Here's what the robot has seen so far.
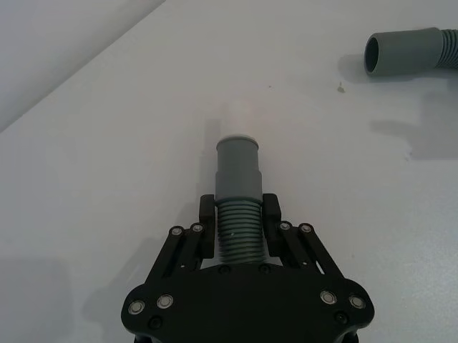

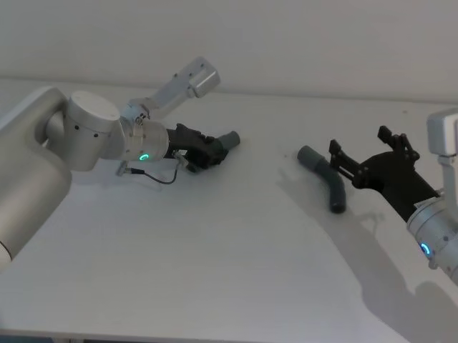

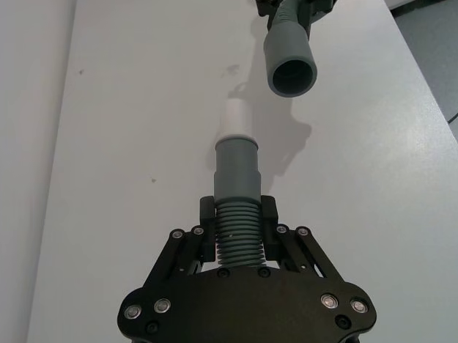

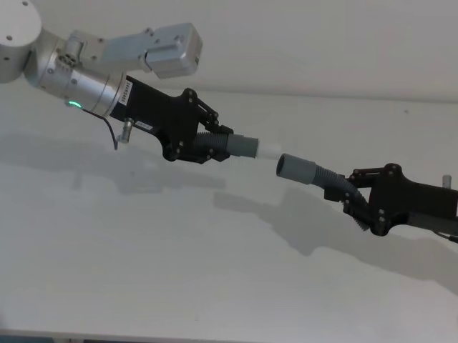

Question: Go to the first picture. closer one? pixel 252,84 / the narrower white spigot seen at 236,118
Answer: The narrower white spigot seen at 236,118.

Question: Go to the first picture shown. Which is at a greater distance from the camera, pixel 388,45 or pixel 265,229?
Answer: Pixel 388,45.

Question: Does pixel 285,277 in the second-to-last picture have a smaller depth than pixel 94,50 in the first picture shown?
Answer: Yep.

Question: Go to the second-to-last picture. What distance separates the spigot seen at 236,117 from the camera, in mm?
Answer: About 178 mm.

